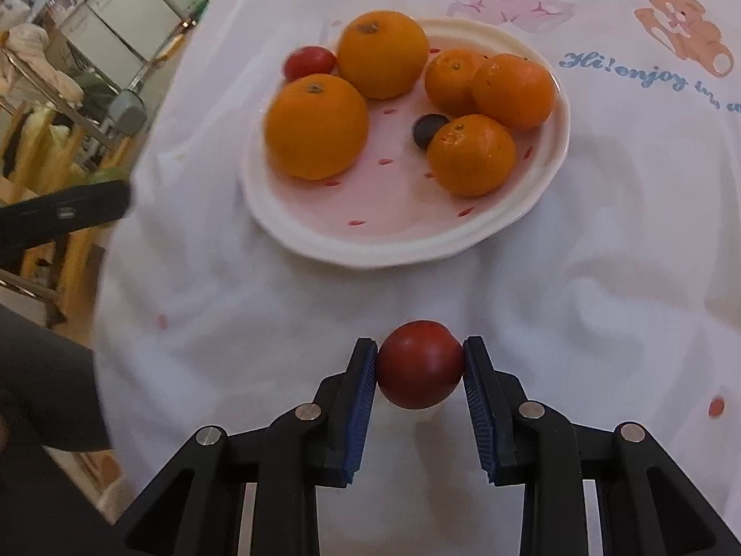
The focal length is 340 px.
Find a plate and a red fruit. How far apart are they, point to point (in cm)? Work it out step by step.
Plate: pixel (379, 214), depth ≈ 18.3 cm
Red fruit: pixel (419, 366), depth ≈ 11.0 cm
Difference in the image plane ≈ 6.4 cm
Depth difference = 18.3 − 11.0 = 7.3 cm
Distance = √(difference in the image plane² + depth difference²) = √(6.4² + 7.3²) = 9.7 cm
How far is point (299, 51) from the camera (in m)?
0.19
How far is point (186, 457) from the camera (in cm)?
5.4
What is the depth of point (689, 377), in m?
0.12
